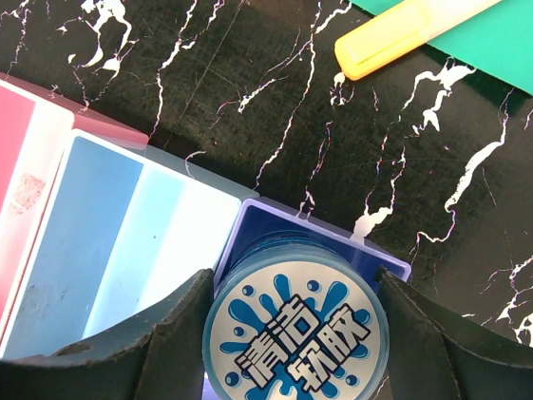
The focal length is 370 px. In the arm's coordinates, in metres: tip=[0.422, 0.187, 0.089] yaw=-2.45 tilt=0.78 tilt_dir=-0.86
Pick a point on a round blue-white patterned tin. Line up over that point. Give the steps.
Round blue-white patterned tin: pixel (295, 341)
Going straight down, the gripper lands at: (298, 280)
Offset right in the image ≈ 0.001 m
Offset up in the image ≈ -0.013 m
Image right, in the arm's axes = (cos(yaw), sin(yaw)) = (cos(-2.45), sin(-2.45)) = (-0.770, -0.638)
Image up, in the arm's axes = (-sin(yaw), cos(yaw)) = (0.638, -0.770)
Move = offset right · image right + offset up · image up = 0.001 · (-0.770, -0.638) + (-0.013) · (0.638, -0.770) = (-0.009, 0.009) m
New position = tip + move = (0.422, 0.187) + (-0.009, 0.009) = (0.413, 0.196) m
Length of the move = √((-0.009)² + 0.009²) = 0.013 m
Lined up to begin with (within 0.02 m)? 0.013 < 0.02, so yes
